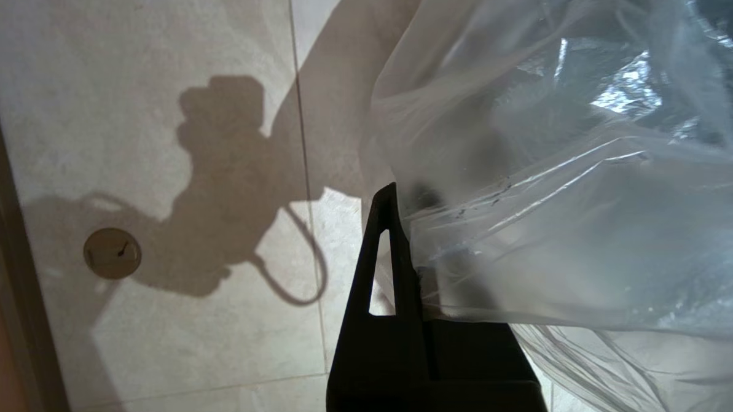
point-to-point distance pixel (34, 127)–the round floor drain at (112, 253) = 6.0 in
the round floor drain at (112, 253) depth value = 17.3 in
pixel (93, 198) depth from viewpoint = 17.0 in
